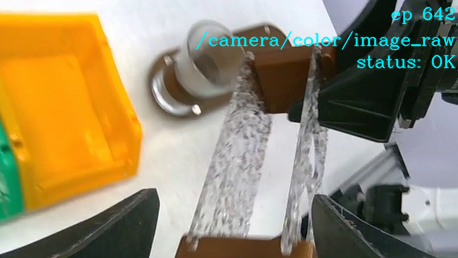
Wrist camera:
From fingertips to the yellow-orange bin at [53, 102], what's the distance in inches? 13.2
